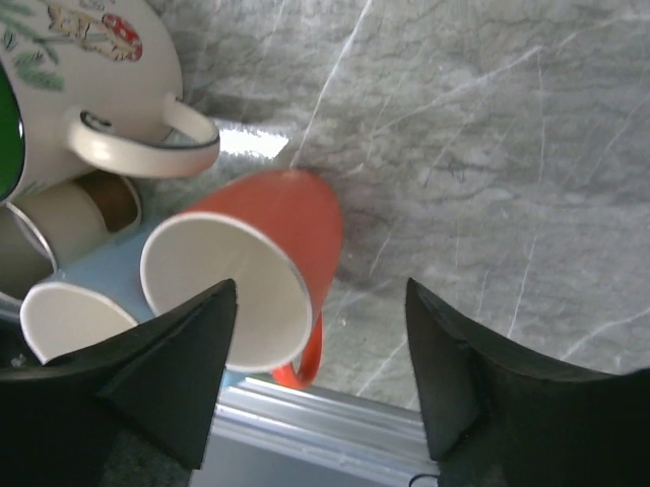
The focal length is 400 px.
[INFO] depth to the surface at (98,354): 3.1 in
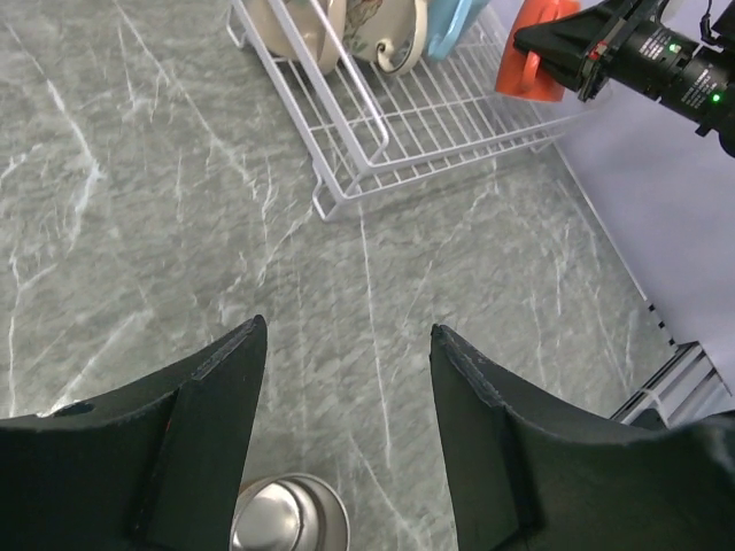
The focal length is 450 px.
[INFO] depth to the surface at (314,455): 14.8 in
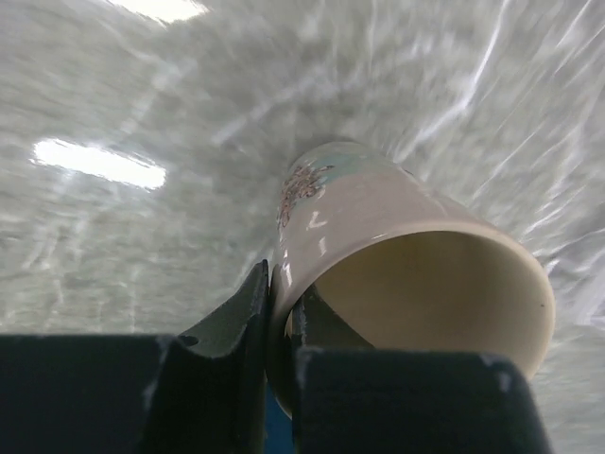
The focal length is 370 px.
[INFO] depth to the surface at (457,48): 9.6 in
